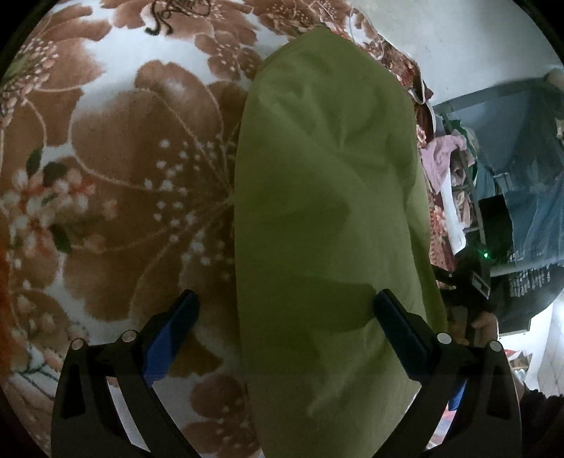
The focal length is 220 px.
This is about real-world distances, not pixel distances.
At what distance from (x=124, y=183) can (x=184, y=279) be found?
68mm

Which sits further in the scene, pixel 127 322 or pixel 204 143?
pixel 204 143

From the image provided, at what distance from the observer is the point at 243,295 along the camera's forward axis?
10.4cm

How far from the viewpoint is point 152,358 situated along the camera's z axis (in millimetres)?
61

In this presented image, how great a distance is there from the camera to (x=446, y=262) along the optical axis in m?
0.66

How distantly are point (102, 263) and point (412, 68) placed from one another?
3.233 ft

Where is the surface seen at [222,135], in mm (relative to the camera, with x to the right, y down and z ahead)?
(-48, -74, 147)

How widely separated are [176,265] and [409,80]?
3.028ft

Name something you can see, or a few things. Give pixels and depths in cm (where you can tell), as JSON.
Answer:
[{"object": "large green garment", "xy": [328, 211]}, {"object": "brown-and-white floral blanket", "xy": [141, 169], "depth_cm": 10.6}]

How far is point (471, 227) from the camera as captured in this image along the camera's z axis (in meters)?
0.74

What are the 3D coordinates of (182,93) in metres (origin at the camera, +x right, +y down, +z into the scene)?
(-0.078, -0.105, 0.124)

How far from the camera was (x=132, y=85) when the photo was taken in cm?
9.7

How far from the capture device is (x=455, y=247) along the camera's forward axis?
66.1cm

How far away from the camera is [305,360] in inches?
3.70

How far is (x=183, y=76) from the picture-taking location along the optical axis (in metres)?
0.12

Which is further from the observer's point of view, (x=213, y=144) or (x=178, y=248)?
(x=213, y=144)

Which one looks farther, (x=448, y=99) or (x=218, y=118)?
(x=448, y=99)

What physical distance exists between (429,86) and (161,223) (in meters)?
1.16
